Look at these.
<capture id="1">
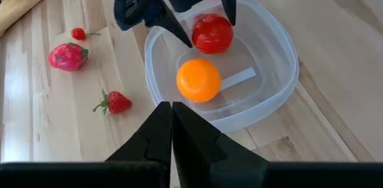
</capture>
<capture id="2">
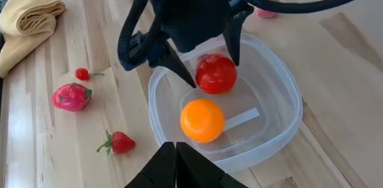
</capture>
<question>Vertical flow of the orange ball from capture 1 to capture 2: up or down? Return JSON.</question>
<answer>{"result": "down"}</answer>
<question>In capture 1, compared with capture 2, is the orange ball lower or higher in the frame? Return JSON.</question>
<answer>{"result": "higher"}</answer>
